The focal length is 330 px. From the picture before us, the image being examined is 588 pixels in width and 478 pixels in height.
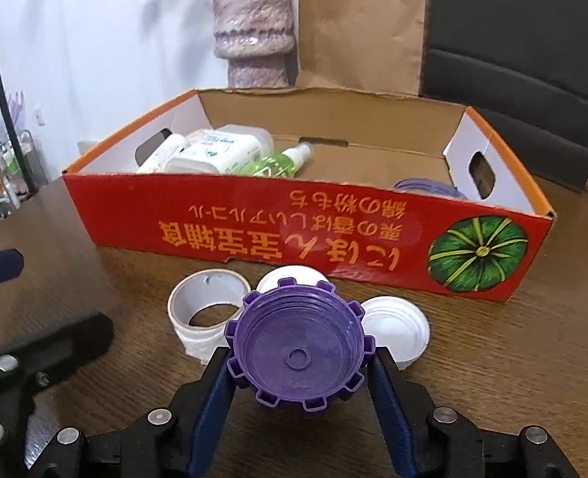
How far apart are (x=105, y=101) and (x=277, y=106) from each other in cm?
77.4

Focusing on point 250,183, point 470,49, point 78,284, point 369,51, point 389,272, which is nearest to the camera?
point 250,183

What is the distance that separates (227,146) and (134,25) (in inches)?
26.50

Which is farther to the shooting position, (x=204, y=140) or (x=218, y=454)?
(x=204, y=140)

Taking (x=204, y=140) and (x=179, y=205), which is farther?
(x=204, y=140)

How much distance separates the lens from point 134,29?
0.618m

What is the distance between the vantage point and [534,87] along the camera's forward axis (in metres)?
0.282

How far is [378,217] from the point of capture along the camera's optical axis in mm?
160

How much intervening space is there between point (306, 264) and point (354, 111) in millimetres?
222

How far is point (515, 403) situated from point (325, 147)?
31.4cm

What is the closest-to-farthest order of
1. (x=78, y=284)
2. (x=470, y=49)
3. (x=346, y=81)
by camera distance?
(x=78, y=284) < (x=470, y=49) < (x=346, y=81)

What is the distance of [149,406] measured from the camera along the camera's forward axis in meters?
0.135

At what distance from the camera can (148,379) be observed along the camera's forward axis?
0.482ft

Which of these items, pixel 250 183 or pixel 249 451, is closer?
pixel 249 451

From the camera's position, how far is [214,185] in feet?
0.554

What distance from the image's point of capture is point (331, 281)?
19.7 cm

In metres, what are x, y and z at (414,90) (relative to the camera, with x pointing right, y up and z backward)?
(0.166, 0.212, -0.399)

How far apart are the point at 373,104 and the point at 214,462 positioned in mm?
348

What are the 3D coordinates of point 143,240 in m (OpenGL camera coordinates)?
(-0.109, 0.000, -0.218)

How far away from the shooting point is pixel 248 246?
19.6 centimetres

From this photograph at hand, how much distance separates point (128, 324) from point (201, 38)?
2.065 ft

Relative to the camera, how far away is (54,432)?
11.5cm

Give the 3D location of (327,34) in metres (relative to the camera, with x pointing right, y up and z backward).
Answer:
(0.048, 0.313, -0.422)
